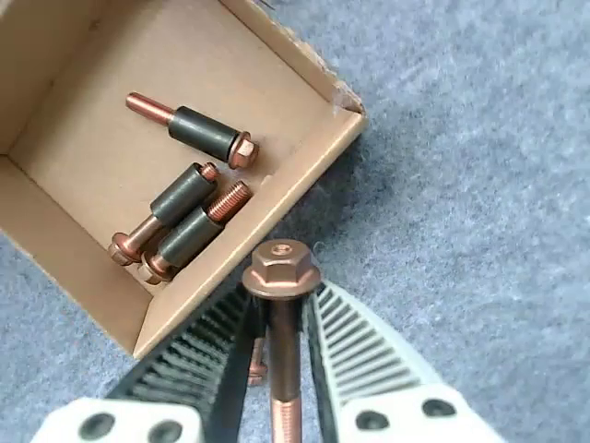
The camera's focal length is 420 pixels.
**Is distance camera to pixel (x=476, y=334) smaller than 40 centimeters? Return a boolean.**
True

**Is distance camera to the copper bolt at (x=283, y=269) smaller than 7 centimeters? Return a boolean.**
False

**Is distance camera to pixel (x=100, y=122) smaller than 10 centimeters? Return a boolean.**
False

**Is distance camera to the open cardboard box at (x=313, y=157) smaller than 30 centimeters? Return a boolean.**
True

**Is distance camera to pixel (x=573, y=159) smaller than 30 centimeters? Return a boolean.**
True

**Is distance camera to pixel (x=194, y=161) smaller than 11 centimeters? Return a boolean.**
False

